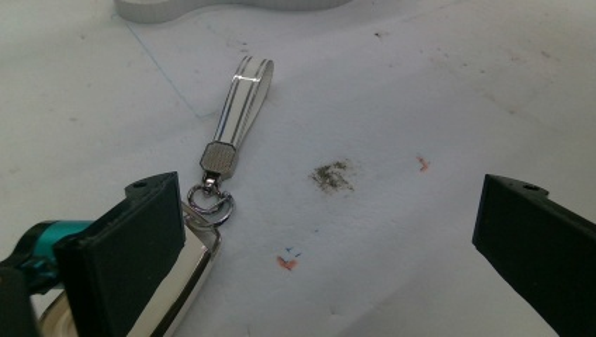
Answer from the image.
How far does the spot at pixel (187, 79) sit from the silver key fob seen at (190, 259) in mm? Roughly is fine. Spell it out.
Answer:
one hundred thirty-three millimetres
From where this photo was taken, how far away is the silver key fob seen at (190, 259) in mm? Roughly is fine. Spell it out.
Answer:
one hundred twenty-six millimetres
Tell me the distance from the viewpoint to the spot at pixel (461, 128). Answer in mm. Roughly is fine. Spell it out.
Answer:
two hundred one millimetres
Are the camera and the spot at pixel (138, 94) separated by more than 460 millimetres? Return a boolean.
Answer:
false
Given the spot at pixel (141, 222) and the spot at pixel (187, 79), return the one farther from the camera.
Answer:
the spot at pixel (187, 79)
